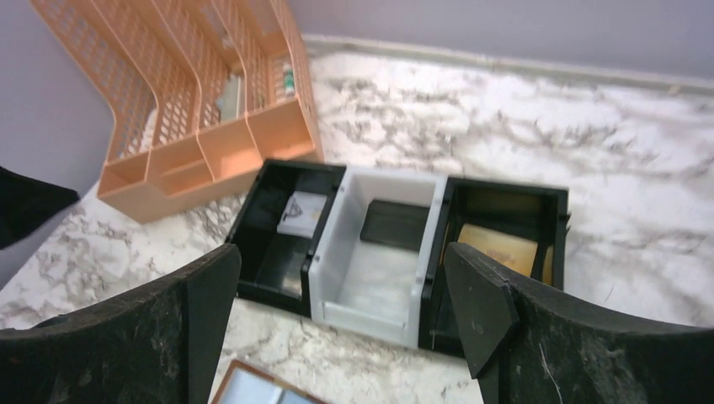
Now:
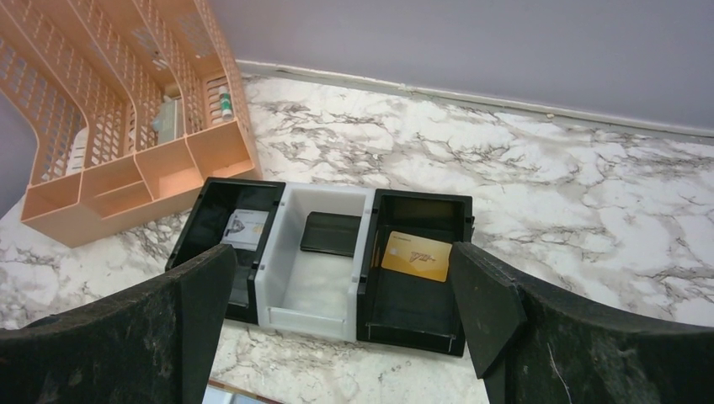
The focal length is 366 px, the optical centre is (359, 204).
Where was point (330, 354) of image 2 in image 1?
[387, 359]
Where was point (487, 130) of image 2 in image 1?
[587, 108]
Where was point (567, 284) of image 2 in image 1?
[693, 306]
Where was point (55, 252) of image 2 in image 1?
[128, 227]
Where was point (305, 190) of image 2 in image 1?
[367, 175]
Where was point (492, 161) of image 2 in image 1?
[591, 146]
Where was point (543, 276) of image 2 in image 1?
[658, 292]
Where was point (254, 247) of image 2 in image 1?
[311, 235]
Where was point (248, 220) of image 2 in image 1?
[307, 205]
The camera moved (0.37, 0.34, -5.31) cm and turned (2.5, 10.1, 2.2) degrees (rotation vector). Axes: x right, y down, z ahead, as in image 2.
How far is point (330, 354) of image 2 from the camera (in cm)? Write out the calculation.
In image 1: (387, 359)
Lens distortion: small
Without the rotation = (387, 359) rotated by (-2.5, -10.1, -2.2) degrees = (329, 378)
Shift in y = 378 - 354 = 24 px
Pixels from centre = 378 - 204 = 174 px
Depth = (focal length · move down - pixels from centre · move ahead) / shift = (366 · 0.34 - 174 · (-5.31)) / 24 = (124.44 - (-923.94)) / 24 = 1048.38 / 24 = 43.7 cm
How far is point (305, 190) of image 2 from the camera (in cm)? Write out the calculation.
In image 1: (367, 175)
Lens distortion: small
Without the rotation = (367, 175) rotated by (-2.5, -10.1, -2.2) degrees = (301, 192)
Shift in x = 301 - 305 = -4 px, too small to triangulate
Depth ≈ 48.4 cm
